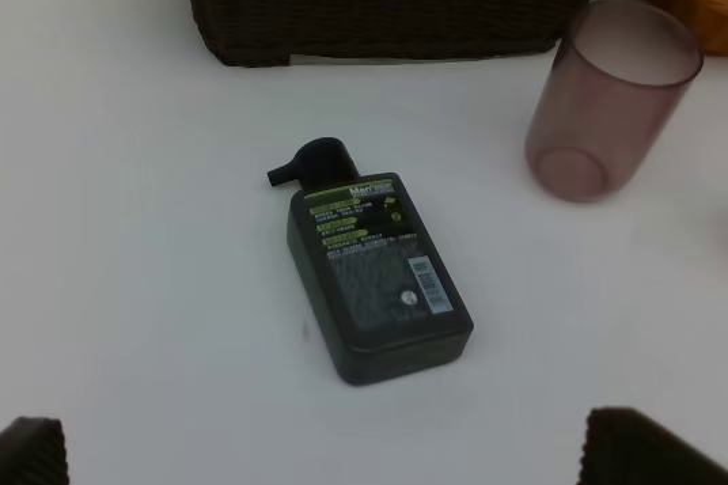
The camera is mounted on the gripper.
Operator: How far off are the gripper fingertips from the flask at [374, 269]?
(a) 13.5 centimetres
(b) 27.6 centimetres
Robot: (b) 27.6 centimetres
